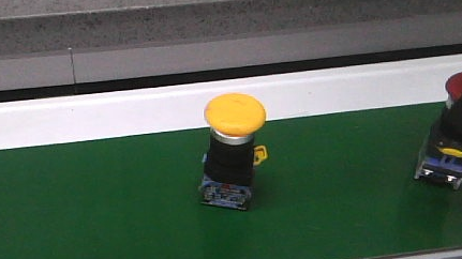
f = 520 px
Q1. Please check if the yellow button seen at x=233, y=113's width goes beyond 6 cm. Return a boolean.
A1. false

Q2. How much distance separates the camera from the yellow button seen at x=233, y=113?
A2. 32.6 cm

